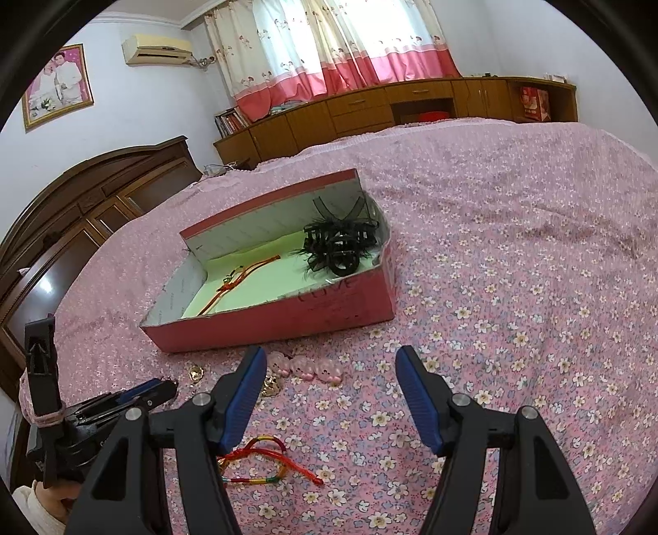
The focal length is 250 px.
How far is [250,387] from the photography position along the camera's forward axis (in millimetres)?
90

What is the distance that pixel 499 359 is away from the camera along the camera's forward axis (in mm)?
138

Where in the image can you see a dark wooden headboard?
[82,214]

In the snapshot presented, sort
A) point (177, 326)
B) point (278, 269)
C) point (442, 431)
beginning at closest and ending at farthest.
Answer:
point (442, 431), point (177, 326), point (278, 269)

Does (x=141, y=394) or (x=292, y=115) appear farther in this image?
(x=292, y=115)

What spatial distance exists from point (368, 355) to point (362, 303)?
39 mm

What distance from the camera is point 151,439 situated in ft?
0.183

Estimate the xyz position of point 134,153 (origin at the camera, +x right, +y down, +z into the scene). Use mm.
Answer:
(-1273, -860, 1101)

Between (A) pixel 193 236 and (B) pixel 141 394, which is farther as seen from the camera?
(A) pixel 193 236

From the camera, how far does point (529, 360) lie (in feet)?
0.418

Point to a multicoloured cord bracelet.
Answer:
[259,457]

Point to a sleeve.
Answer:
(37, 506)

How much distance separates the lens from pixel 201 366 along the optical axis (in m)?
0.228

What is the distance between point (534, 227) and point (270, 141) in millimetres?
2320

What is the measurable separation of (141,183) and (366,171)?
1.475m

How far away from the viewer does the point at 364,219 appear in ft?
0.875

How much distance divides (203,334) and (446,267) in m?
0.234

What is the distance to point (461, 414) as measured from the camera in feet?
0.214

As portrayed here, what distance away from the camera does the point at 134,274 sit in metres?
0.533

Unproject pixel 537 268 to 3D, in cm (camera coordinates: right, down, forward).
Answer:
(18.7, -1.6, 17.1)
